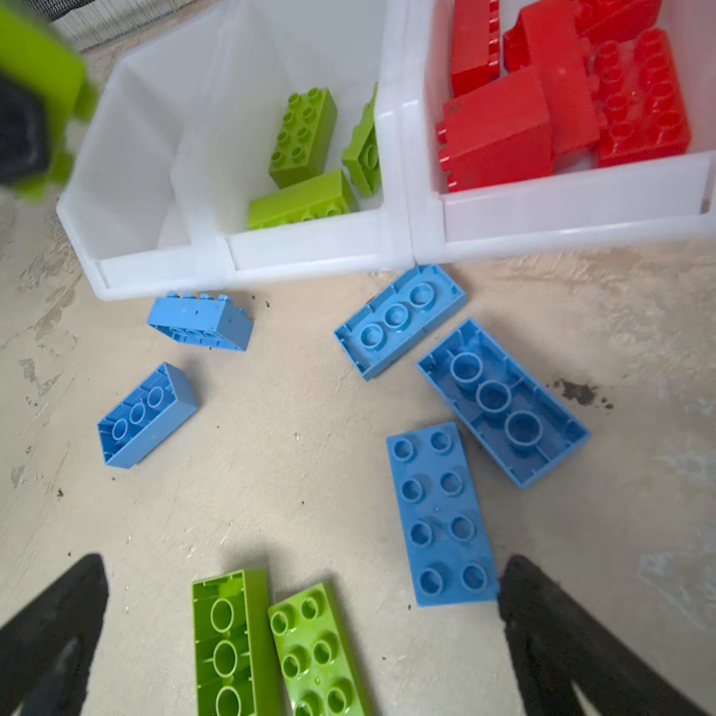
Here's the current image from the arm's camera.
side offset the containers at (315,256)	right 0.9 cm
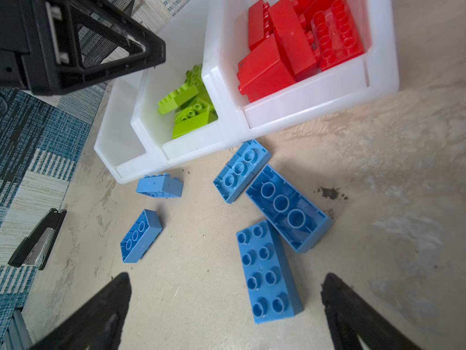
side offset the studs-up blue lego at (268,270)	right 3.2 cm
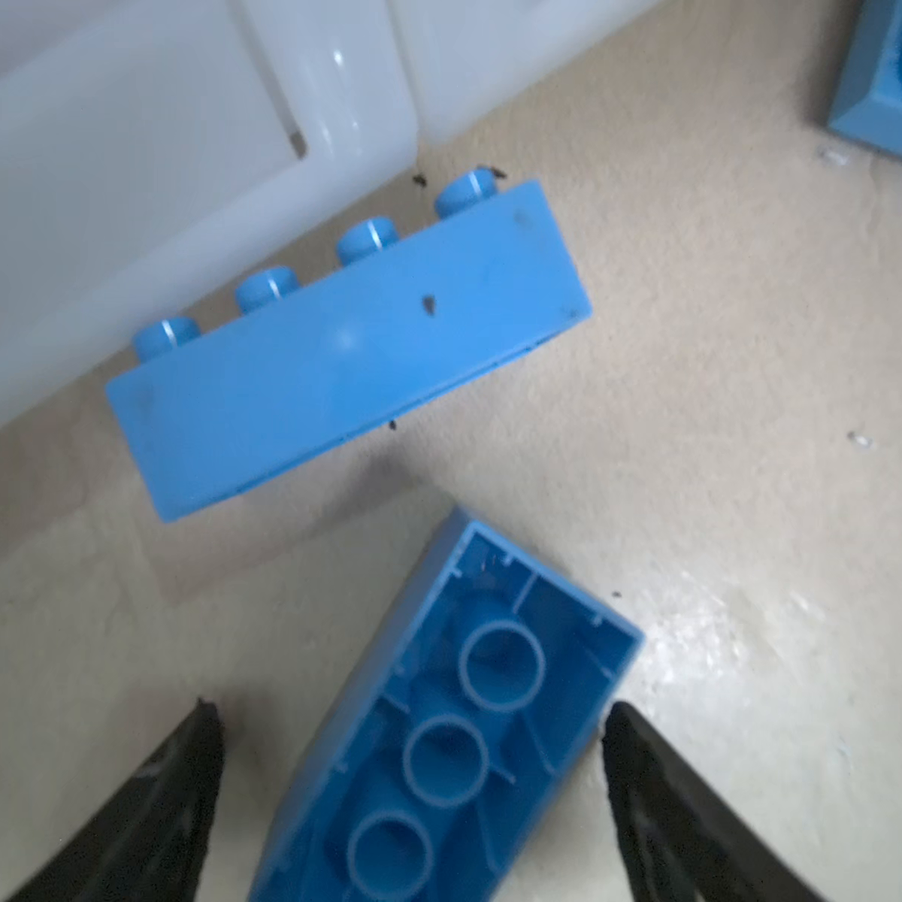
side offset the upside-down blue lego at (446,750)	right 0.6 cm
